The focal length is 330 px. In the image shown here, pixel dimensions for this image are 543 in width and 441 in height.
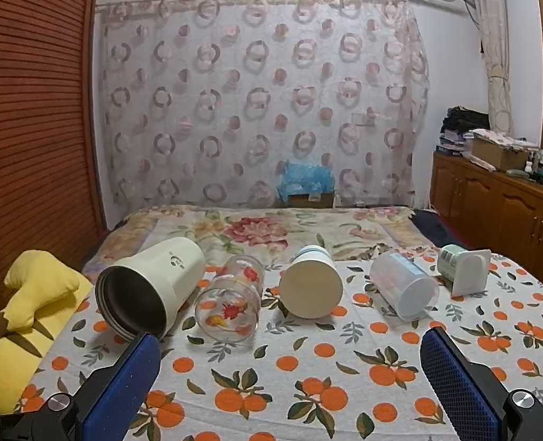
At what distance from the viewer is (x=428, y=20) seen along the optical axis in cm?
189.4

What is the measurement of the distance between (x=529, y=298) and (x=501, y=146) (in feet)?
5.108

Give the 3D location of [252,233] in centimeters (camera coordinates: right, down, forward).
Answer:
(-7.7, 5.4, 132.2)

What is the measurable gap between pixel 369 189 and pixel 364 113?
1.814 ft

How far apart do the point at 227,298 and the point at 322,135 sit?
196.7 cm

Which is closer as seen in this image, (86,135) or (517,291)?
(517,291)

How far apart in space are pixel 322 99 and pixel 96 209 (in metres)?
1.579

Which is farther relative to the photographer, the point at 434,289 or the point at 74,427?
the point at 434,289

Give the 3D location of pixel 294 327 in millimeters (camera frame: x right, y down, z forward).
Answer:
(25, 118, 343)

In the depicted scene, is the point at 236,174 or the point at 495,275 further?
the point at 236,174

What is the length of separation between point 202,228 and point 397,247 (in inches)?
31.22

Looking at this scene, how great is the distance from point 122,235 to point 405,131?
1.938 metres

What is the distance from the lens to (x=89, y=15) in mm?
992

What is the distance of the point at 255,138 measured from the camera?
85.33 inches

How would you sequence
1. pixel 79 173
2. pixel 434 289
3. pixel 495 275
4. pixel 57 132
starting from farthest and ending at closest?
pixel 79 173
pixel 57 132
pixel 495 275
pixel 434 289

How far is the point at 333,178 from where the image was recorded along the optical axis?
7.434 ft

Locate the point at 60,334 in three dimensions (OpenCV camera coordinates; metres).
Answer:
(-0.254, 0.130, 0.311)

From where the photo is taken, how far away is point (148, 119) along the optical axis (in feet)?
6.774

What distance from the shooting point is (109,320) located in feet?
1.026

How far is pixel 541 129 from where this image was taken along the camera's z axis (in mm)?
1478

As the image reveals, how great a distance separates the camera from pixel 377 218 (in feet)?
4.933

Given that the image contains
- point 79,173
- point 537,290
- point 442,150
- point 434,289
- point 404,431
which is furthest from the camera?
point 442,150

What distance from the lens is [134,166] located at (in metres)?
2.160
